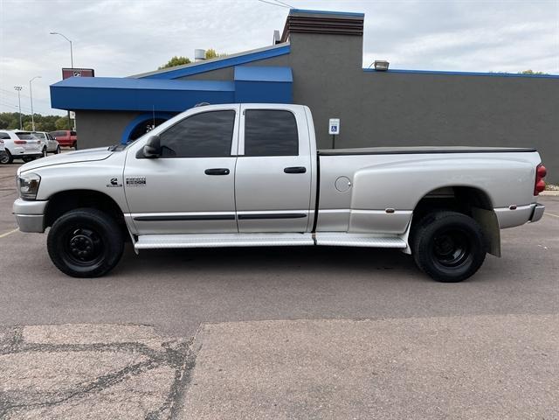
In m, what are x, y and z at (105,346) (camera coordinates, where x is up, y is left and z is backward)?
(-1.09, 1.40, -3.62)

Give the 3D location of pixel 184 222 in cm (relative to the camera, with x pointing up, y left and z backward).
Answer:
(-15, 110, -521)

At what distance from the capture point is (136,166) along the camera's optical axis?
16.8 feet

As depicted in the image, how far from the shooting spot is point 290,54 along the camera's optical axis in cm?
1331

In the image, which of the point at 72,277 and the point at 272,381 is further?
the point at 72,277

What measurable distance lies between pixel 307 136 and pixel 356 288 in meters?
1.85

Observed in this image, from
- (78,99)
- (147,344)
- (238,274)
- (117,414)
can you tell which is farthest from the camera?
(78,99)

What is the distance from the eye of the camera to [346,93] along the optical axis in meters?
13.6

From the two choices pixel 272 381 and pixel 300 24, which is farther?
pixel 300 24

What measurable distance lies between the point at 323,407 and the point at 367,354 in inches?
31.0

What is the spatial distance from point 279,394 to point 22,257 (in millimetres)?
4833

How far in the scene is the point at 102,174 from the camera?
507 cm

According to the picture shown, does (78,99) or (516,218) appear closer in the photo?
(516,218)

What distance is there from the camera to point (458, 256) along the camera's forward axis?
17.6 ft

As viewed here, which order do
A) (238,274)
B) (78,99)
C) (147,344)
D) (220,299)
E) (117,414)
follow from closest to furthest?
(117,414) < (147,344) < (220,299) < (238,274) < (78,99)

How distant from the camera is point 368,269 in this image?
5.79m

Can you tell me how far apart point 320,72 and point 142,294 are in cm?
1034

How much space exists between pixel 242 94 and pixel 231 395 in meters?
10.2

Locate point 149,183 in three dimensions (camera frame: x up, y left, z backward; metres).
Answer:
(0.30, 1.47, -5.08)

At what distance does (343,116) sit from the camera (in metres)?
13.8

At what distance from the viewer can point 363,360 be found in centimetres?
342

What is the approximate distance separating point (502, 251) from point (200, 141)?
4837mm

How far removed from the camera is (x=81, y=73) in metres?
21.4
